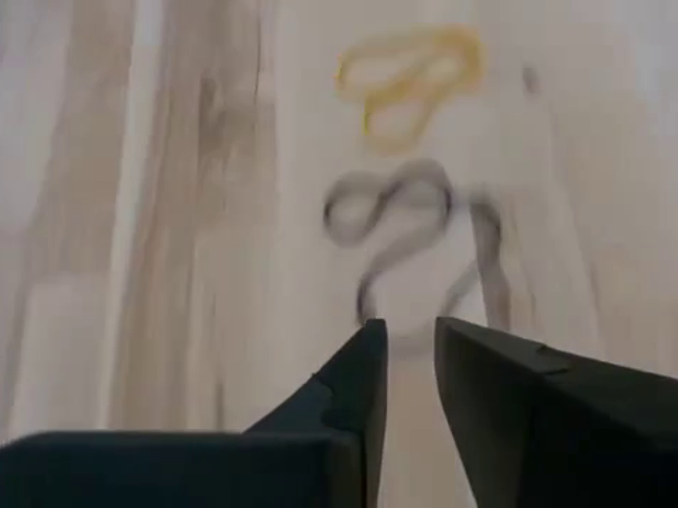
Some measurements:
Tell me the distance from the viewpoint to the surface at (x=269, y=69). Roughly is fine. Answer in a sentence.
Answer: Its depth is about 251 mm.
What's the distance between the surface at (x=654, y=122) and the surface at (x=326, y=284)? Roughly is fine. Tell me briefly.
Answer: Estimated: 167 mm.
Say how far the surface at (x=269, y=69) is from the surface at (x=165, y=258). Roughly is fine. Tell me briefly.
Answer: roughly 115 mm
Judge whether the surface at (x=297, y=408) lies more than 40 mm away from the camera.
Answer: yep
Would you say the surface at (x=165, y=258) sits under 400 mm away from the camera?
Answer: yep
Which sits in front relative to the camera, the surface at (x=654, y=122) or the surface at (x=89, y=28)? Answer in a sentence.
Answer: The surface at (x=654, y=122) is closer.
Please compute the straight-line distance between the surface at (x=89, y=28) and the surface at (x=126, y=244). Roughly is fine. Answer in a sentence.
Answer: It comes to 150 mm.
